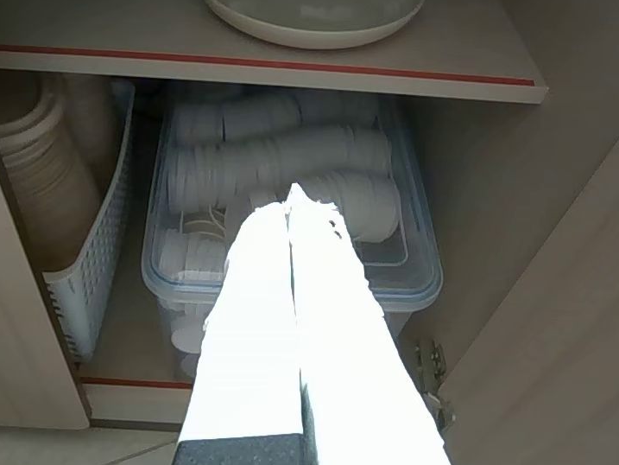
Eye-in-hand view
Determine whether the white slotted basket at (90, 229) is positioned at a distance of less than 140 cm from the camera.
Yes
Depth order question: does the point at (499, 28) come after the point at (341, 77) going away from the camera?
Yes
What depth would a depth sensor at the camera report for the point at (410, 225)? Tell me briefly.
The depth is 63.6 cm.
Need depth of the point at (104, 379) from the camera. Tell me briefly.
Somewhere near 64.1 cm.
What distance separates the point at (413, 17) from the camera? Tell me briefly.
Maybe 51.2 cm.
